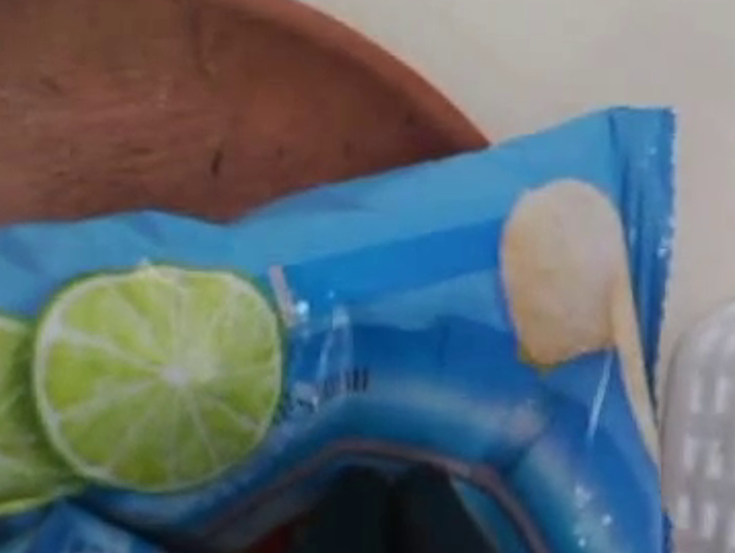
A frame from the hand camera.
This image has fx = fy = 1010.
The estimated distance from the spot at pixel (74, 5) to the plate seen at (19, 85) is 1.3 cm.
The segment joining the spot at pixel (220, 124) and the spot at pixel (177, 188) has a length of 1.1 cm.
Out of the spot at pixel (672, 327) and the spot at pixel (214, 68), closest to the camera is the spot at pixel (214, 68).
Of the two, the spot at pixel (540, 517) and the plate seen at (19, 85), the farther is the plate seen at (19, 85).
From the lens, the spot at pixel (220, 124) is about 14.5 cm away.
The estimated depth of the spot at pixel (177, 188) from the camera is 14.4 cm.
